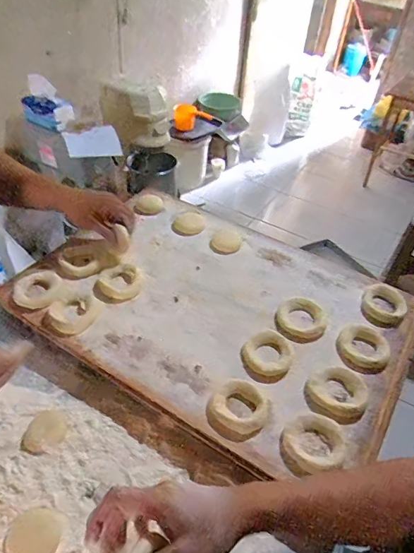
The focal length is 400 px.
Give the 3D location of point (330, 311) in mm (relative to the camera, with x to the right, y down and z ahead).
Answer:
(212, 59, 684)

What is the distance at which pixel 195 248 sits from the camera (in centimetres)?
78.3

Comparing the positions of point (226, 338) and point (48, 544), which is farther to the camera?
point (226, 338)

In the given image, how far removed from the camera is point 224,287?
718 mm

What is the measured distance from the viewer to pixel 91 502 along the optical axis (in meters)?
0.49

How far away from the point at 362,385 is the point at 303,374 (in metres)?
0.09

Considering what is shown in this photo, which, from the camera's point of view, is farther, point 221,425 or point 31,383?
point 31,383

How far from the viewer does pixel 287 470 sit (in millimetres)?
482

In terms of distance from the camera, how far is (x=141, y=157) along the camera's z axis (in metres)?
2.03

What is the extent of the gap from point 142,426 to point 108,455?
58 mm

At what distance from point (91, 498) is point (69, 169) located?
1558 mm

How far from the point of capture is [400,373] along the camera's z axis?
23.58 inches

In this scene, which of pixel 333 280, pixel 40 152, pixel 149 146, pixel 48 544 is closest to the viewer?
pixel 48 544

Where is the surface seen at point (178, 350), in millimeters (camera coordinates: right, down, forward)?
(-44, 114, 610)

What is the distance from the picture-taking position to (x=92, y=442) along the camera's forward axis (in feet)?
1.76

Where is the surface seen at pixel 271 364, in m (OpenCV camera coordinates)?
(0.096, 0.130, 0.585)

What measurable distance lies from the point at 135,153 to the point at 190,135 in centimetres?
82.0

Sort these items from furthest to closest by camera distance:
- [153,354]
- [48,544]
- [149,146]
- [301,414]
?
[149,146] → [153,354] → [301,414] → [48,544]

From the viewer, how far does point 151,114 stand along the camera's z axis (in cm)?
186.3

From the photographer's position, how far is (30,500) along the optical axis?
0.47 metres

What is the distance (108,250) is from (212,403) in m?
0.35

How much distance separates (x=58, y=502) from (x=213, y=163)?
8.553 ft

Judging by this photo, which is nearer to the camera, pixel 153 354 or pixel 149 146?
pixel 153 354
